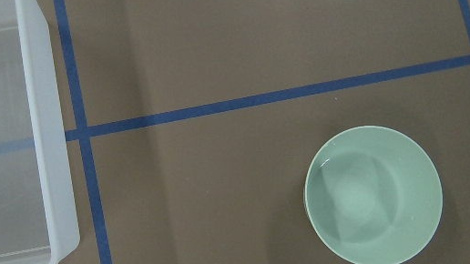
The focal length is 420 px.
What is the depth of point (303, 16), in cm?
41.6
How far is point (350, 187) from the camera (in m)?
0.40
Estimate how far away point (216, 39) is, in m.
0.41
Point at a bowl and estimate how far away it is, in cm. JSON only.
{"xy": [372, 196], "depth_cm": 39.8}
